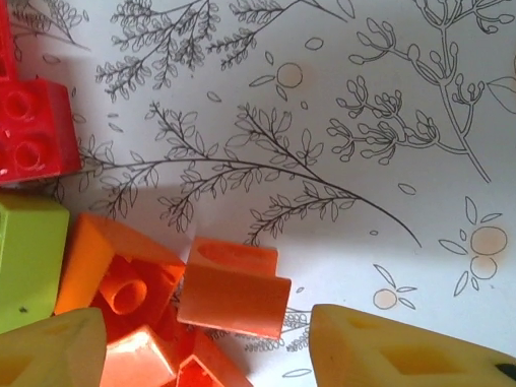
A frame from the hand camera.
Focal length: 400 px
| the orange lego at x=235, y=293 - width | 3.0 cm. |
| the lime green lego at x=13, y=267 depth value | 11.8 cm. |
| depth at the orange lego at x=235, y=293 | 11.6 cm. |
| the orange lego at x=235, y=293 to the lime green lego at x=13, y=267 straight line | 6.7 cm. |
